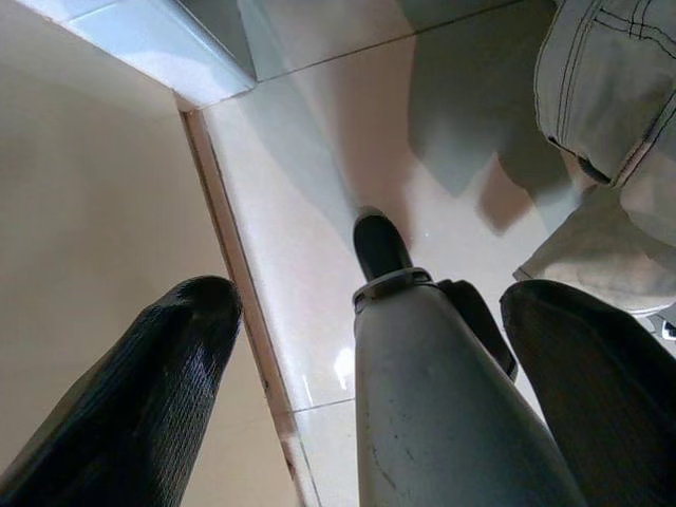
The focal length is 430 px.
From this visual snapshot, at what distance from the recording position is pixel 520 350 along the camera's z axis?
0.101 metres

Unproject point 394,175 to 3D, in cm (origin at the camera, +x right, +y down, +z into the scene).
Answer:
(7.2, -11.0, 60.7)

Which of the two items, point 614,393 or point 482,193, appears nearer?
point 614,393

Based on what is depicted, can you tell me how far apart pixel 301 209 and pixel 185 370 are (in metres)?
0.564

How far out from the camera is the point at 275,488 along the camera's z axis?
0.604 meters

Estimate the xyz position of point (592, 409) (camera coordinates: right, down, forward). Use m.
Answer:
(0.043, 0.027, 0.074)

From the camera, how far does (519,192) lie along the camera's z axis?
1.952 feet

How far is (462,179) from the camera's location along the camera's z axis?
599mm

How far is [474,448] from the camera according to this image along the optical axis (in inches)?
4.68

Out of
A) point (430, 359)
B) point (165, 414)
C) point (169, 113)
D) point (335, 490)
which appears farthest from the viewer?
point (335, 490)

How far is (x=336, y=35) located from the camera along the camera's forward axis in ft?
1.900

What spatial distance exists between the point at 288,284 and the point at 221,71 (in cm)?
30.7

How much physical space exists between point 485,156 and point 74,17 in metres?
0.486

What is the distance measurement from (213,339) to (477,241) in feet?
1.884

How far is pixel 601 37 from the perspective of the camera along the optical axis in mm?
259

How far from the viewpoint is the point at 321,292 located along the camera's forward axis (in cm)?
64.8

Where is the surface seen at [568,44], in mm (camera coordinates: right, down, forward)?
(151, -140, 286)

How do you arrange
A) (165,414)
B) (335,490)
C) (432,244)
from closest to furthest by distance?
1. (165,414)
2. (432,244)
3. (335,490)

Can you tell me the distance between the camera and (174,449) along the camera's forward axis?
2.78 inches

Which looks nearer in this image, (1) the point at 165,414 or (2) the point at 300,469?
(1) the point at 165,414

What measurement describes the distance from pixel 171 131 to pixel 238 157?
0.351 ft

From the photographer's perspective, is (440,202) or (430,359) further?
(440,202)

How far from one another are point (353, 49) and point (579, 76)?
36.5 centimetres
